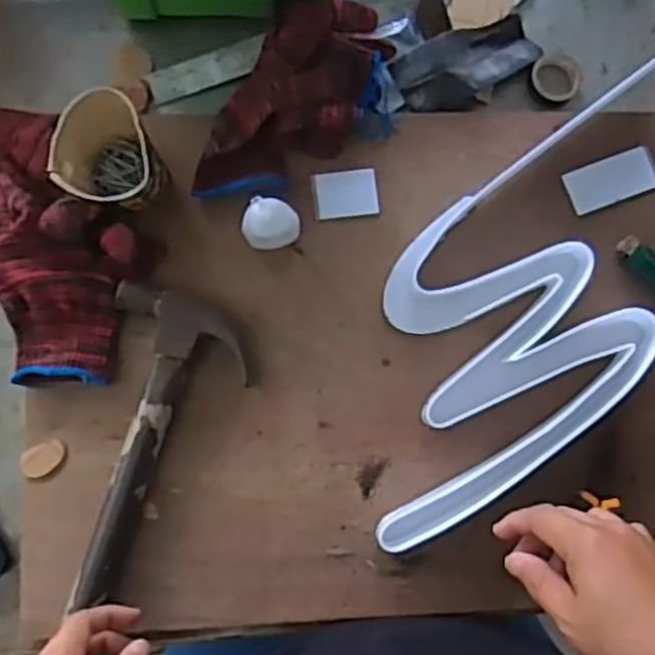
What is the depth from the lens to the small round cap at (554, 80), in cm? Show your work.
Edges: (527, 80), (582, 80)
Actual span across the line of sight: about 4.9 cm
Apparent span = 582 - 527 = 55 px
Focal length: about 810 px
Depth = focal length * actual span / apparent span = 810 * 4.9 / 55 = 72.2 cm
